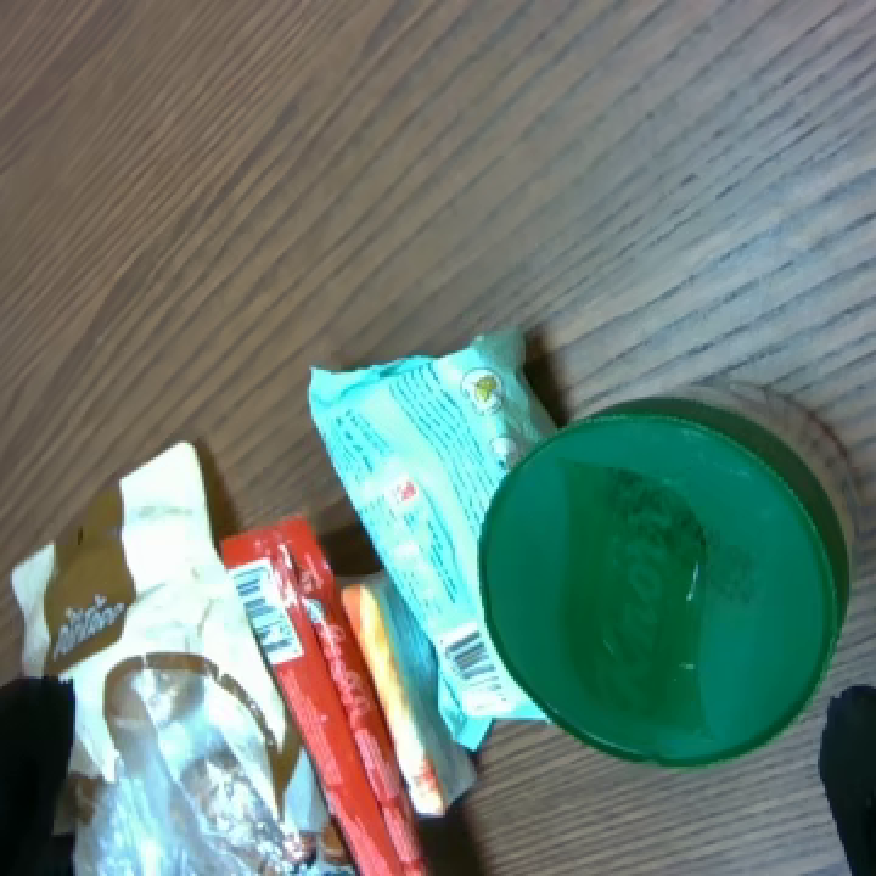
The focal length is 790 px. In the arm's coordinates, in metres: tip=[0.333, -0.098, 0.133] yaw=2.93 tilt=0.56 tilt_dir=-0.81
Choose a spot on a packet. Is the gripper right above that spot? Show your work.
Packet: pixel (195, 799)
Where the gripper would land: (595, 591)
Gap right in the image ≈ -0.173 m
Gap up in the image ≈ -0.127 m
Image right, in the arm's axes = (cos(yaw), sin(yaw)) = (cos(2.93), sin(2.93)) = (-0.978, 0.210)
Image up, in the arm's axes = (-sin(yaw), cos(yaw)) = (-0.210, -0.978)
Move = gap right · image right + gap up · image up = -0.173 · (-0.978, 0.210) + (-0.127) · (-0.210, -0.978) = (0.196, 0.088) m
New position = tip + move = (0.333, -0.098) + (0.196, 0.088) = (0.529, -0.010) m
Distance to move = √(0.196² + 0.088²) = 0.215 m
Lined up (within 0.02 m)? 0.215 ≥ 0.02, so no
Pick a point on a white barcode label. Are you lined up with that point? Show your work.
White barcode label: pixel (254, 580)
Where the gripper would land: (595, 591)
Gap right in the image ≈ -0.125 m
Gap up in the image ≈ -0.030 m
Image right, in the arm's axes = (cos(yaw), sin(yaw)) = (cos(2.93), sin(2.93)) = (-0.978, 0.210)
Image up, in the arm's axes = (-sin(yaw), cos(yaw)) = (-0.210, -0.978)
Move = gap right · image right + gap up · image up = -0.125 · (-0.978, 0.210) + (-0.030) · (-0.210, -0.978) = (0.129, 0.003) m
New position = tip + move = (0.333, -0.098) + (0.129, 0.003) = (0.462, -0.095) m
Distance to move = √(0.129² + 0.003²) = 0.129 m
Lined up (within 0.02 m)? 0.129 ≥ 0.02, so no
